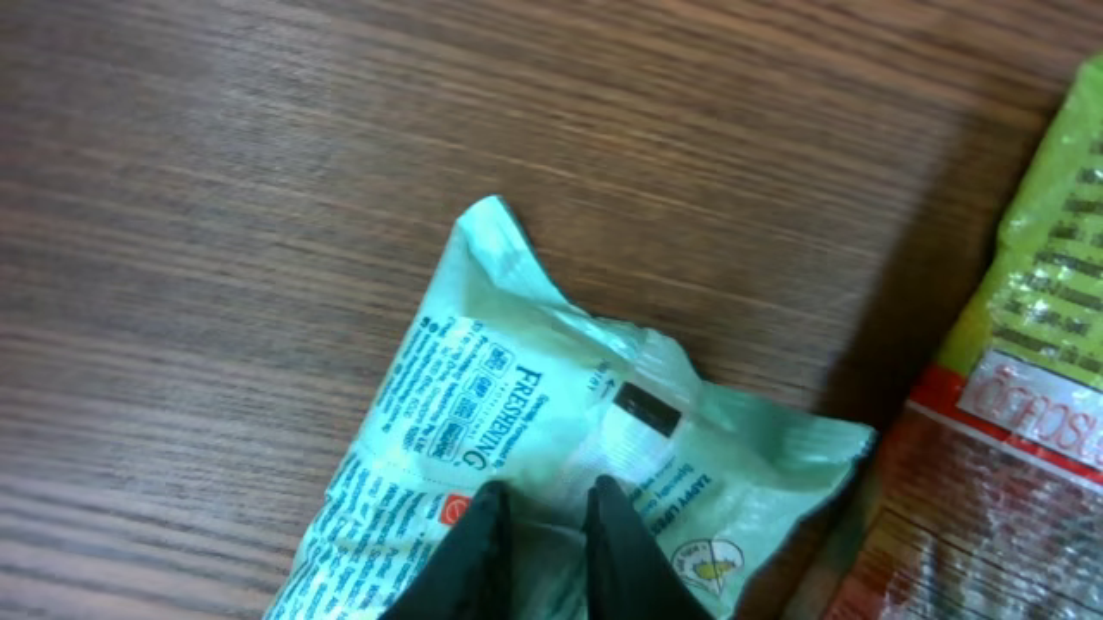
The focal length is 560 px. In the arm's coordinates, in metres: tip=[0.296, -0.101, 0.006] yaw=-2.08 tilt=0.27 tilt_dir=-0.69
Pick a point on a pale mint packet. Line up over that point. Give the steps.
Pale mint packet: at (514, 371)
Where the gripper would land: (548, 508)
Offset right in the image ≈ -0.006 m
Offset up in the image ≈ 0.023 m
Image right, in the arm's axes = (cos(yaw), sin(yaw)) = (cos(-2.08), sin(-2.08)) = (-0.487, -0.873)
Image up, in the arm's axes = (-sin(yaw), cos(yaw)) = (0.873, -0.487)
Move = offset right × image right + offset up × image up = -0.006 × (-0.487, -0.873) + 0.023 × (0.873, -0.487) = (0.023, -0.006) m
Goal = tip + move = (0.296, -0.101) + (0.023, -0.006) = (0.319, -0.107) m
Length of the move = √(0.023² + (-0.006)²) = 0.024 m
Lined up already (within 0.02 m)? 0.024 ≥ 0.02, so no
